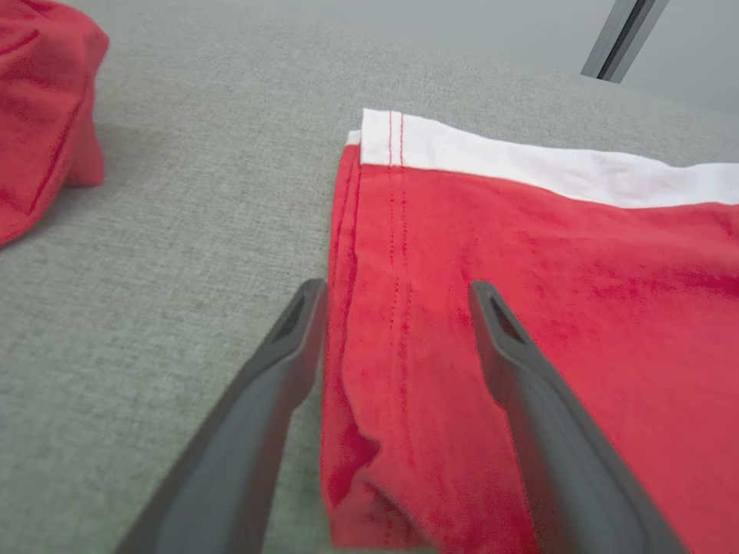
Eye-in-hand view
the cloth @ [612, 323] depth value: 12.2 centimeters
the surface at [592, 241] depth value: 13.5 centimeters
the surface at [576, 344] depth value: 11.9 centimeters
the surface at [537, 115] depth value: 21.8 centimeters
